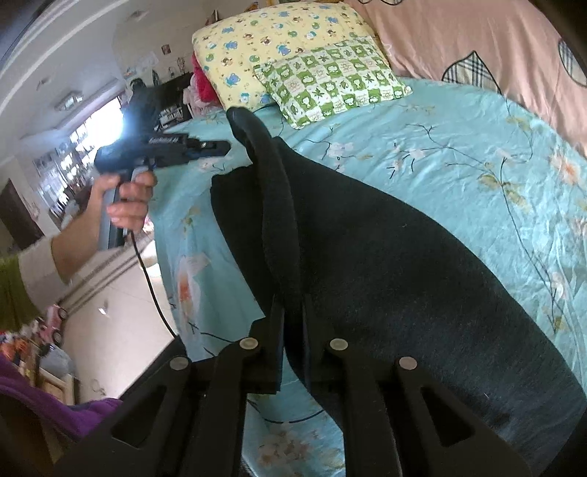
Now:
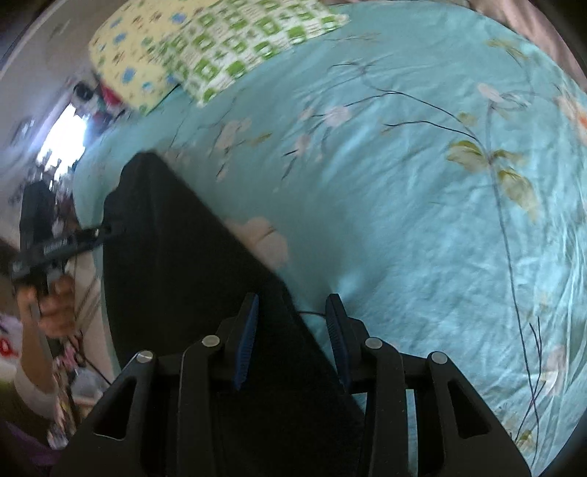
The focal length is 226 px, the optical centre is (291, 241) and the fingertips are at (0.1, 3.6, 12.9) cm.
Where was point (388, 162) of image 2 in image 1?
[449, 179]
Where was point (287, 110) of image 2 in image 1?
[381, 145]
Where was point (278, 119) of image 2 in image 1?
[376, 148]
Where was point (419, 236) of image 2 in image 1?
[470, 212]
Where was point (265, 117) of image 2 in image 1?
[364, 145]
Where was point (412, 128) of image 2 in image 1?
[460, 166]
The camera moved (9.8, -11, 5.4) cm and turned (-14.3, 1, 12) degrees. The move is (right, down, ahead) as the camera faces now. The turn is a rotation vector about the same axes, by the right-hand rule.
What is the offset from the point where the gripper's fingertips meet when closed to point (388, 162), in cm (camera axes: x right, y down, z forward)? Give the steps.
In image 1: (449, 179)
Lens distortion: too large to triangulate
Depth by eye ≈ 13.8 cm
Right of the camera ≈ 6.7 cm
Down from the camera ≈ -5.4 cm
Offset = (right, down, depth) - fingertips = (6.7, -5.4, 13.8) - (0.1, 3.6, 12.9) = (6.6, -9.0, 0.9) cm
Between the fingers? no
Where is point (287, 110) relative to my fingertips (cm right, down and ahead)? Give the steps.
In image 1: (381, 145)
Lens distortion: too large to triangulate
Depth by eye ≈ 20.7 cm
Right of the camera ≈ -0.5 cm
Down from the camera ≈ -13.6 cm
Offset = (right, down, depth) - fingertips = (-0.5, -13.6, 20.7) - (0.1, 3.6, 12.9) = (-0.6, -17.2, 7.8) cm
Between the fingers? no
